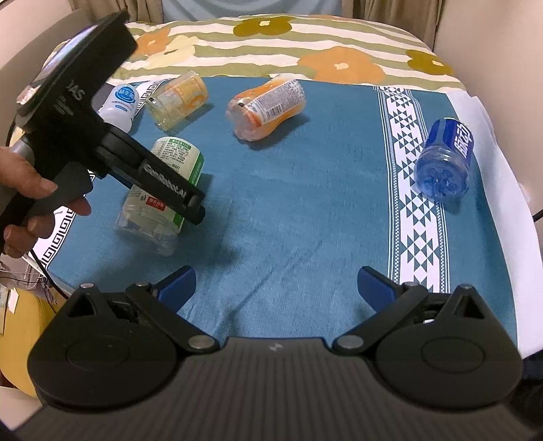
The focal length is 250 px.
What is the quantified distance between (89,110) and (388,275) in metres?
0.270

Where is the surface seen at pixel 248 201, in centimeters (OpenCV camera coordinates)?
(-2.8, -0.7, 26.4)

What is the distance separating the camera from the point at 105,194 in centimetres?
28.7

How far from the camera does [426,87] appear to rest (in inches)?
24.15

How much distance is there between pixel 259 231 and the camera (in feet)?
0.807

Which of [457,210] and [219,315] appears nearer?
[219,315]

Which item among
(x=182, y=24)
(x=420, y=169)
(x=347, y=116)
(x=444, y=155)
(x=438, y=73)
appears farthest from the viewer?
(x=182, y=24)

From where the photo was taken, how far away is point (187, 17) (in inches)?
49.03

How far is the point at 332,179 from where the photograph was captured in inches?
10.63

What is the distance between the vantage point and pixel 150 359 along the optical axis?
0.045m

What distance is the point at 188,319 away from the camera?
0.204m

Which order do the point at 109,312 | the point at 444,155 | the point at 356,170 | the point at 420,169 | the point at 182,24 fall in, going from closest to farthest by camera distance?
the point at 109,312
the point at 444,155
the point at 420,169
the point at 356,170
the point at 182,24

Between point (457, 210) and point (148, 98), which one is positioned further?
point (148, 98)

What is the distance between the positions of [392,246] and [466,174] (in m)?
0.107

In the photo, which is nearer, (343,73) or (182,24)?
(343,73)

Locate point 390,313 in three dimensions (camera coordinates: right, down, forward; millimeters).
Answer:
(36, 33, 68)

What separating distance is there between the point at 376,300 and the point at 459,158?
18.6 centimetres

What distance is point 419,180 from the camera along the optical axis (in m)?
0.240

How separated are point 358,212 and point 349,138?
0.350 feet

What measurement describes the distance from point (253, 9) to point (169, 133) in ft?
4.645

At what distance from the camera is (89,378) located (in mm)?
34

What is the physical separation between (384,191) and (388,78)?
2.029ft

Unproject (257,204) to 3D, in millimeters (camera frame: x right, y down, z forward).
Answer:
(-17, -4, 262)
